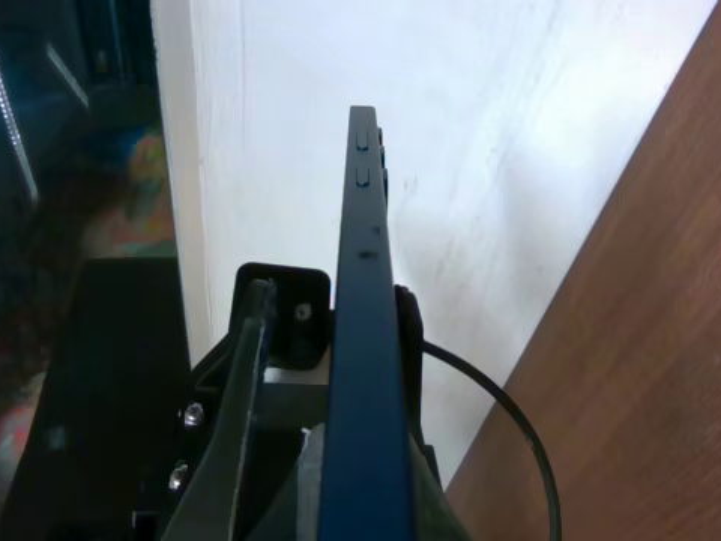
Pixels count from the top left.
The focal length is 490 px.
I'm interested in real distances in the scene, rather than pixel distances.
line length the spot at (182,95) to the spot at (530,305):
406 mm
camera-to-spot at (96,129) distance:
3041 mm
the spot at (568,193) → the spot at (679,26) length:
150 mm
measured distance the spot at (341,151) to the spot at (639,98):
247 mm
nearest pick (the spot at (341,151), the spot at (568,193)):
The spot at (341,151)
greater camera distance (the spot at (530,305), the spot at (679,26)):
The spot at (530,305)
depth at the spot at (182,95):
343 mm
